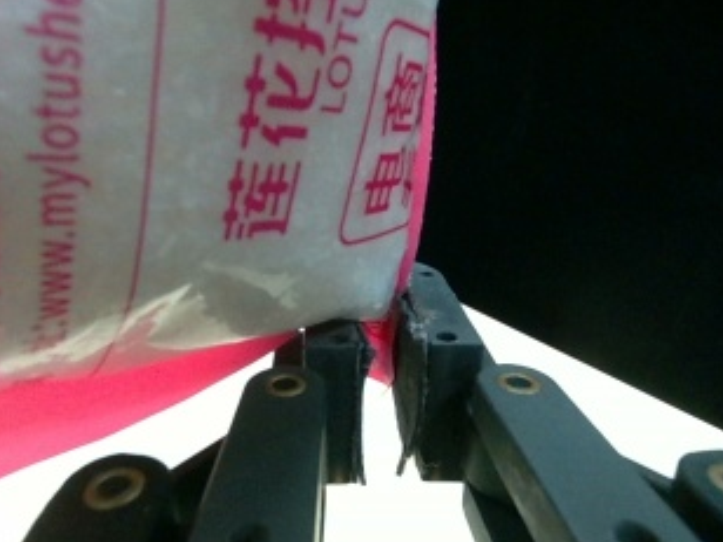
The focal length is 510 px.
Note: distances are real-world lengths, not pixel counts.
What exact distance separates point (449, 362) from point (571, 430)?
20 millimetres

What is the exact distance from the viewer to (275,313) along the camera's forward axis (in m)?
0.083

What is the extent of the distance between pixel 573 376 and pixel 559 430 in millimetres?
247

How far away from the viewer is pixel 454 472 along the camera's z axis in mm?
85

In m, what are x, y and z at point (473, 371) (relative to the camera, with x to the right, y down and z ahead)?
(0.017, 0.016, 0.081)

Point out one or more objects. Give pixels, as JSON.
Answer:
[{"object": "bag", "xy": [123, 163]}]

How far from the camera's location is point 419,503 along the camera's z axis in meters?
0.195

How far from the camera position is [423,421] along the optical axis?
8.2cm

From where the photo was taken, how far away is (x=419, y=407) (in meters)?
0.082

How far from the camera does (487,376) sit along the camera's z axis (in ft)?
0.247

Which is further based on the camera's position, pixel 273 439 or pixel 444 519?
pixel 444 519

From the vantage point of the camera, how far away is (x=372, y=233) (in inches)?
3.35

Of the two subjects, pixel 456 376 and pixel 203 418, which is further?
pixel 203 418

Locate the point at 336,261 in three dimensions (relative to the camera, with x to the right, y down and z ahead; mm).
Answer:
(-4, -2, 83)

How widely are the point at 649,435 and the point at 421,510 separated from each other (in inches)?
5.40

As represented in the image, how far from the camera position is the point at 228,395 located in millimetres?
226

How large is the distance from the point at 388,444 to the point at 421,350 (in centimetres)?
15.0

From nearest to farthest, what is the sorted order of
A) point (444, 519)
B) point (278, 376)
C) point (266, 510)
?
1. point (266, 510)
2. point (278, 376)
3. point (444, 519)
